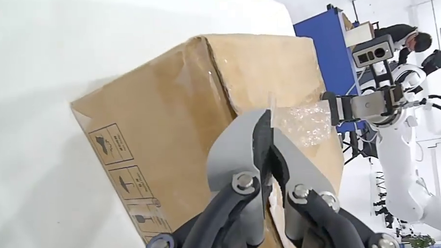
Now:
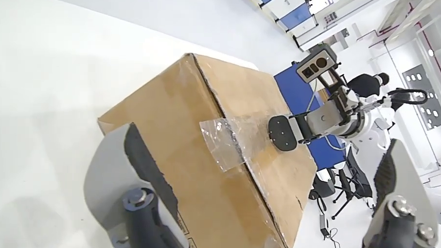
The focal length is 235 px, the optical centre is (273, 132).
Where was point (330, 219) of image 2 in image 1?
hidden
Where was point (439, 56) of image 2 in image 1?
out of view
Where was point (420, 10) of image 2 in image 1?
out of view
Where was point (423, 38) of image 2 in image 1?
out of view
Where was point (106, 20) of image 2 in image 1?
out of view
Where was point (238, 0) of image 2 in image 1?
out of view
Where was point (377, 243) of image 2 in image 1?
on the gripper
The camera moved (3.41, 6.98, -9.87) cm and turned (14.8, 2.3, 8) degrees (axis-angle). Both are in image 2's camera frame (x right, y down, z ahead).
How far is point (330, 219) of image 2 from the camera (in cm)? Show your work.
Match in image 1: hidden, so can't triangulate
Depth ≈ 326.4 cm
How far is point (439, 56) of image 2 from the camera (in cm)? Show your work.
Match in image 1: out of view, so can't triangulate
Depth ≈ 629.0 cm
